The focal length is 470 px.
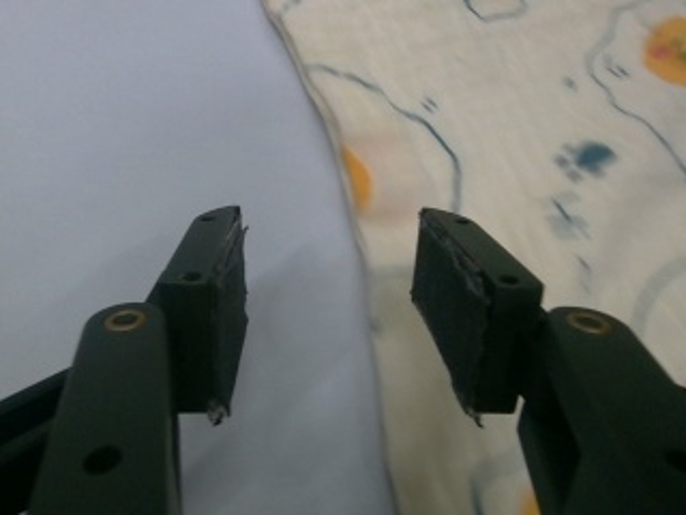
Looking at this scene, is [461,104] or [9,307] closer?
[9,307]

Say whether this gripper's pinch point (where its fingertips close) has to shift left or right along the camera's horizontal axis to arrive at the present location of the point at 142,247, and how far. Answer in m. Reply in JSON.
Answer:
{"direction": "left", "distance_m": 0.051}

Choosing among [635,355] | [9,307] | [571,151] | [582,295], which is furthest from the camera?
[571,151]

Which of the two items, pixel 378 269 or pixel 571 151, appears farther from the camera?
pixel 571 151

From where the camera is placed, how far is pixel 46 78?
14.5 cm

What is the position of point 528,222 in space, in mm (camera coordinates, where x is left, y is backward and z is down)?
(-57, -149, -11)

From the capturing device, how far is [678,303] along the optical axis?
5.66 inches

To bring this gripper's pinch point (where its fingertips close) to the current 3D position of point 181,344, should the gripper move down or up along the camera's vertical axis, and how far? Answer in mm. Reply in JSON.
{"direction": "down", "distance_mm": 19}

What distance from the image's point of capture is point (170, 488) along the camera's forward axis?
46 mm

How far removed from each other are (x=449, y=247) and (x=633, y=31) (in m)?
0.16

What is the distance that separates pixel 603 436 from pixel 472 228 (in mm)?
53

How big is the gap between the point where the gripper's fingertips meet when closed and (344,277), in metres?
0.03

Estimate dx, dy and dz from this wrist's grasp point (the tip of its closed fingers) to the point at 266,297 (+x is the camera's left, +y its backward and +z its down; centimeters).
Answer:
(1.6, -1.9, 1.5)

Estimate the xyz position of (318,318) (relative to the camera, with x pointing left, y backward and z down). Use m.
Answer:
(0.007, -0.126, 0.017)

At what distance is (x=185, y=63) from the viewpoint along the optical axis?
0.513 ft

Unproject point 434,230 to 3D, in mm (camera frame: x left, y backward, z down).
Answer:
(-19, -103, -6)

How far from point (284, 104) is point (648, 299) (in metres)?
0.13

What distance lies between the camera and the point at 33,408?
62 mm

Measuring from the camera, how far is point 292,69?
162 mm

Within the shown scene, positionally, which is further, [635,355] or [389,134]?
[389,134]

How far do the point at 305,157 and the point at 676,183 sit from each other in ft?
0.40

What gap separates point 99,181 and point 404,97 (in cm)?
10.4

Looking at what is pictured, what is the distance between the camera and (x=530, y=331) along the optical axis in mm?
81

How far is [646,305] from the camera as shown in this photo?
0.14 m

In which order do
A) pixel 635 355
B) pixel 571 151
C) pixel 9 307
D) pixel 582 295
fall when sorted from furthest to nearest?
pixel 571 151 → pixel 582 295 → pixel 9 307 → pixel 635 355

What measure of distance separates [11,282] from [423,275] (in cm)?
10.8

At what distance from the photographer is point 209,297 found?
76mm
